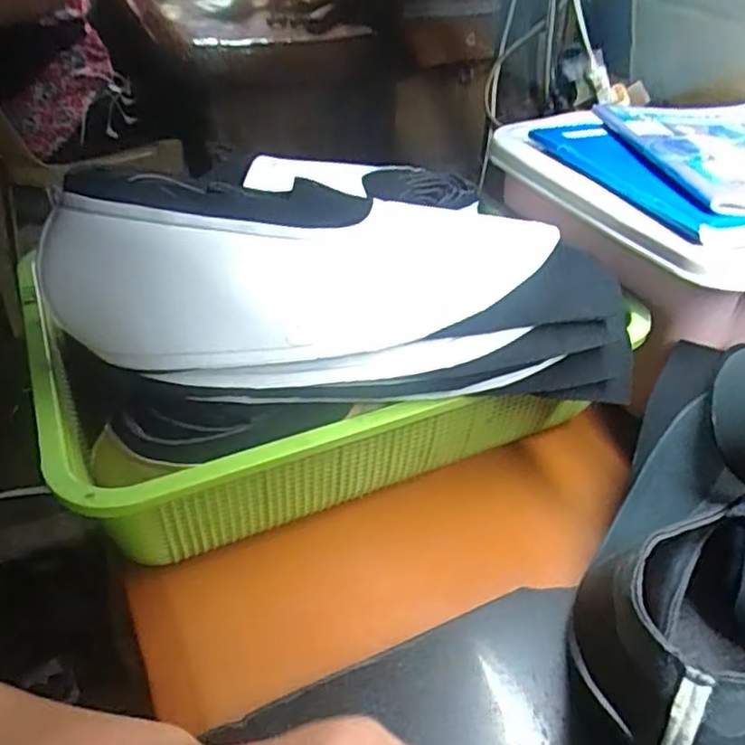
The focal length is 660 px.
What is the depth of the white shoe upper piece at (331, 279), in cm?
35.5
